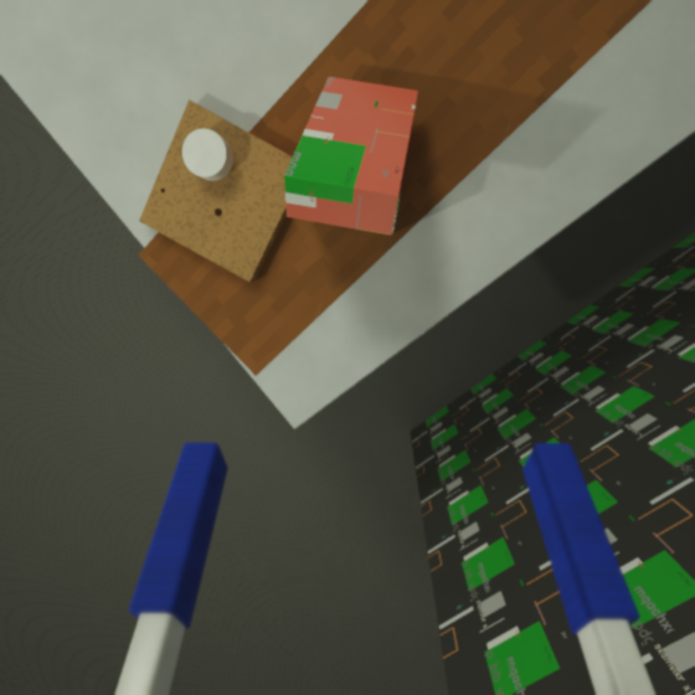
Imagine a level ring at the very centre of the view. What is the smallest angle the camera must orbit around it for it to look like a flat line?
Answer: 78 degrees
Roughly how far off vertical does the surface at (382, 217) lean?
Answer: 46 degrees
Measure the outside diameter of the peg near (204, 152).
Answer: 4.8 centimeters
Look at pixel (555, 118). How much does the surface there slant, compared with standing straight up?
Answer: 90 degrees
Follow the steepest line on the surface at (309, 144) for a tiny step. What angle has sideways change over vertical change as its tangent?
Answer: 44 degrees
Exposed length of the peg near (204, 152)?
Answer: 2.2 centimeters
